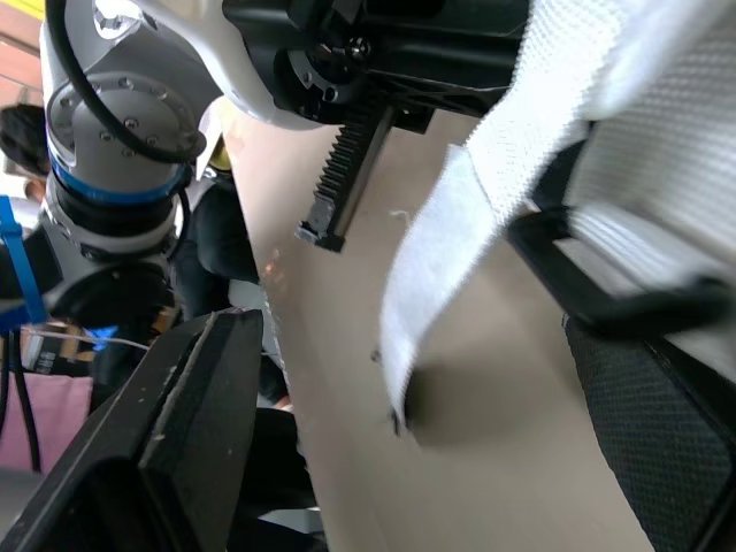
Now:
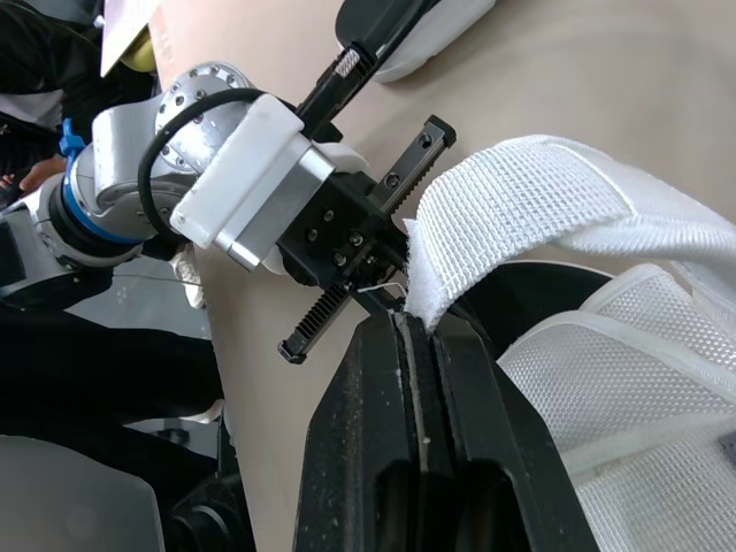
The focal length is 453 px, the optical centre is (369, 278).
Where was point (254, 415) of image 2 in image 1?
[321, 416]
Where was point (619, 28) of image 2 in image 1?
out of view
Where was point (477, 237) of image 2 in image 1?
moved
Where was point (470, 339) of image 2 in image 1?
on the gripper
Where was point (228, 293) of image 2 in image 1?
[285, 284]
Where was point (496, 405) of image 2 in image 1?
on the gripper
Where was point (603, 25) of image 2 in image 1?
out of view
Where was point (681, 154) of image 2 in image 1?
out of view
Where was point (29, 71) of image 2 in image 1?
hidden
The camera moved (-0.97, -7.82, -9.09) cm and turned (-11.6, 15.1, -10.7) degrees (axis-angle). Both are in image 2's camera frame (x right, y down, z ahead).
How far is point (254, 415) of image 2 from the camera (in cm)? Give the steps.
Same point in image 1: (321, 416)
Lens distortion: small
Corrected for the turn = (321, 416) rotated by (11.6, -15.1, 10.7) degrees = (181, 304)
Parallax in y = 304 - 415 = -111 px
Pixels from centre = 304 - 278 = 26 px
Depth = (focal length × move down - pixels from centre × move ahead) / parallax = (453 × (-7.82) - 26 × (-9.09)) / (-111) = (-3542.46 - (-236.34)) / (-111) = -3306.12 / (-111) = 29.8 cm
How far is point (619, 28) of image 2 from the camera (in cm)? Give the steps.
Same point in image 1: out of view, so can't triangulate
Depth by eye ≈ 21.6 cm
